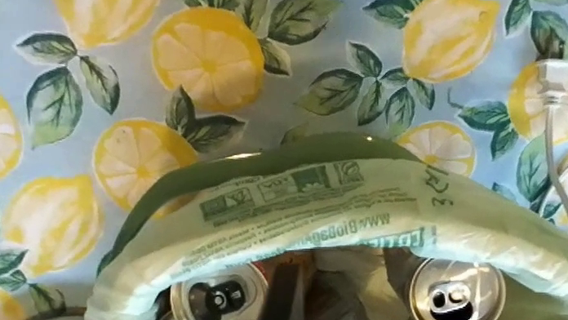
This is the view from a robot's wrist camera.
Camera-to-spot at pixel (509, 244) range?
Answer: 29.1 centimeters
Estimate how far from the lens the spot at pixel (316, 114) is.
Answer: 47.6 centimeters
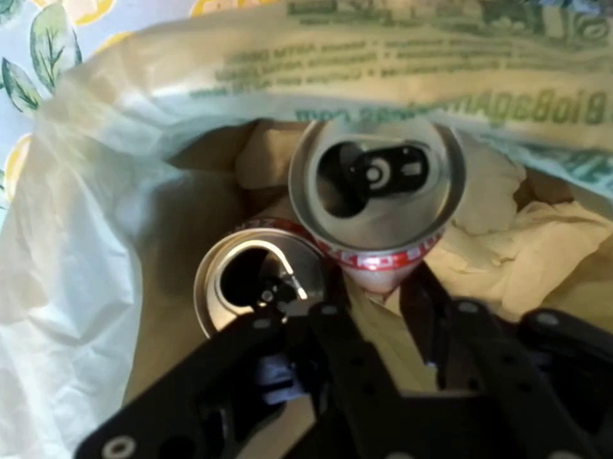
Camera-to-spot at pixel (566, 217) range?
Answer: 27.4 centimeters
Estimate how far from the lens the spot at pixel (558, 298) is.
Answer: 28.5 centimeters
